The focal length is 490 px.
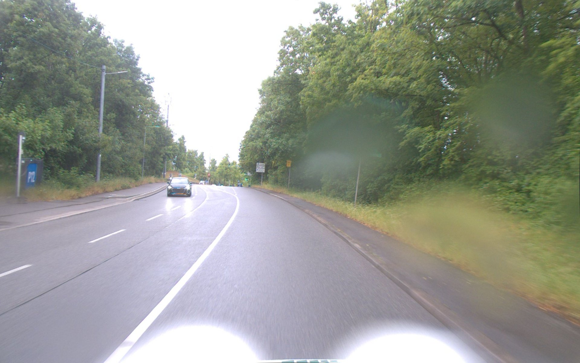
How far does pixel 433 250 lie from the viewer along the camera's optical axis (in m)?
10.1

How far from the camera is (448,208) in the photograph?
17.8 m

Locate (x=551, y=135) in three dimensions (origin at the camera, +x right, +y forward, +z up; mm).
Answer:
(8279, 15716, 1325)

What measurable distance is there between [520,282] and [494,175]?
464 inches

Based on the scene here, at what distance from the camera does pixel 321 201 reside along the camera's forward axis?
2778 centimetres

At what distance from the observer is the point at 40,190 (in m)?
25.1

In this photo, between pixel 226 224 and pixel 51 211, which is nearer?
pixel 226 224

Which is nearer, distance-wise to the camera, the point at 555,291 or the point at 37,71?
the point at 555,291

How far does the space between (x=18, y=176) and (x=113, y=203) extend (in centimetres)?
542

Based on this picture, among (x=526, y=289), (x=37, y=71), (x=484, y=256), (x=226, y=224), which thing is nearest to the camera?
(x=526, y=289)

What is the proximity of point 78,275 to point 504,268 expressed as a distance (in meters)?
6.55

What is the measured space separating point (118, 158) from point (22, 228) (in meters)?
30.0

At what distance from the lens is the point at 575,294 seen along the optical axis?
5747 millimetres

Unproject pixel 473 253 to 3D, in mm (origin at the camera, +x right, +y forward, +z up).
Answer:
(3037, 8285, -1214)

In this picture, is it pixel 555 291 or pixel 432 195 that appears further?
pixel 432 195

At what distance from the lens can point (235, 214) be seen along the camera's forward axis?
2072 cm

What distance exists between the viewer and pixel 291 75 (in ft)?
167

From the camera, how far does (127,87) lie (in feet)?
152

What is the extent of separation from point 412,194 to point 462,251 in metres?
13.7

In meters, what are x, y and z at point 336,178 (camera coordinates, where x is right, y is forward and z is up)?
(2.94, 34.12, -0.03)

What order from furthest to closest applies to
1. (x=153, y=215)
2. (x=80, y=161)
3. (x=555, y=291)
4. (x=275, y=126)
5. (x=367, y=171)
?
(x=275, y=126) → (x=80, y=161) → (x=367, y=171) → (x=153, y=215) → (x=555, y=291)

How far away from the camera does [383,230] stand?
14.3 meters

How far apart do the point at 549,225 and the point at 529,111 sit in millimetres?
5026
